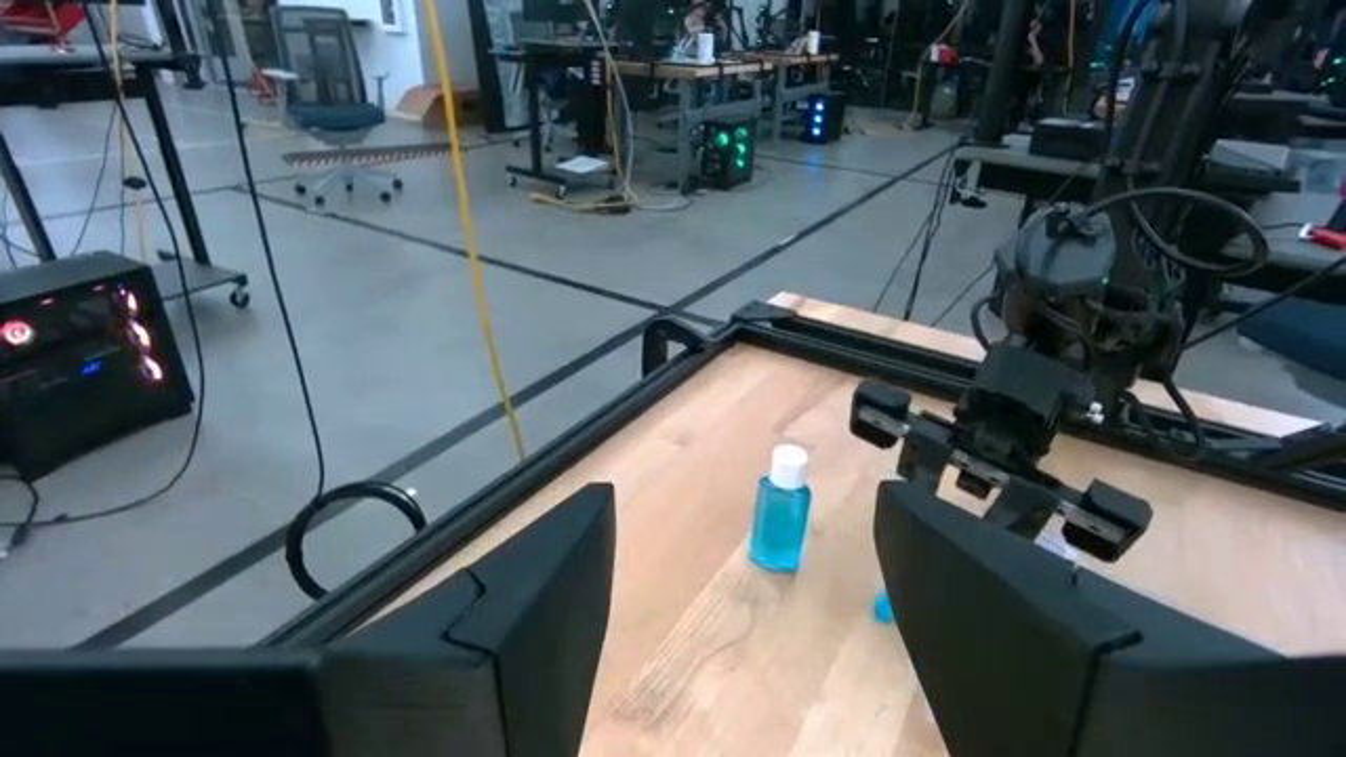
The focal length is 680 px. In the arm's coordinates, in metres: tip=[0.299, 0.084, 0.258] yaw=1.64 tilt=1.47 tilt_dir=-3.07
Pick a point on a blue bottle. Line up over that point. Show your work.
Blue bottle: at (783, 490)
Where the gripper would land: below the image
Offset right in the image ≈ 0.065 m
Offset up in the image ≈ 0.274 m
Image right, in the arm's axes = (cos(yaw), sin(yaw)) = (cos(1.64), sin(1.64)) = (-0.069, 0.998)
Image up, in the arm's axes = (-sin(yaw), cos(yaw)) = (-0.998, -0.069)
Move = offset right × image right + offset up × image up = 0.065 × (-0.069, 0.998) + 0.274 × (-0.998, -0.069) = (-0.278, 0.046) m
New position = tip + move = (0.299, 0.084) + (-0.278, 0.046) = (0.021, 0.130) m
Length of the move = √((-0.278)² + 0.046²) = 0.282 m
Lined up before moving (within 0.02 m)? 0.282 ≥ 0.02, so no
